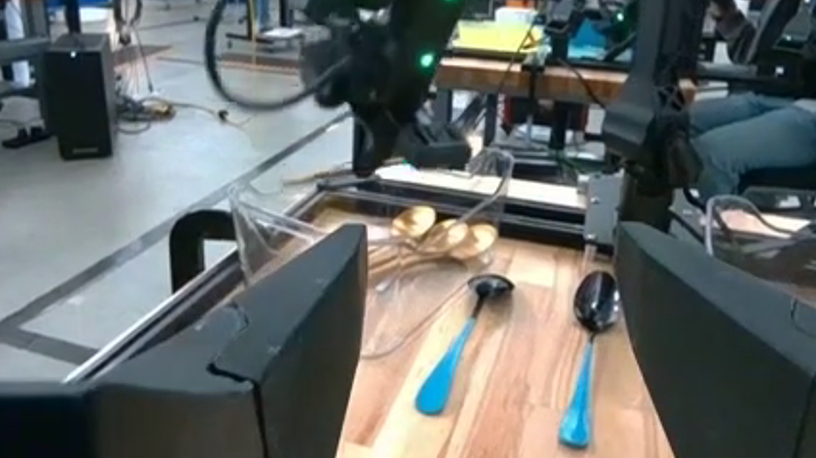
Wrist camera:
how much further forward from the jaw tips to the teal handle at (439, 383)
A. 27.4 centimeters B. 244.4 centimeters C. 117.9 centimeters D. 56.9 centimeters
A.
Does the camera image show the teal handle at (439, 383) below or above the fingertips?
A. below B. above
A.
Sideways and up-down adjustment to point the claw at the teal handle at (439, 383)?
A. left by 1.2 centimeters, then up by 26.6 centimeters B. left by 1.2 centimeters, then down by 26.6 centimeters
B.
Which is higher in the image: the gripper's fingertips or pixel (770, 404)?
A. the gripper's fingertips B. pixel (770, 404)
A.
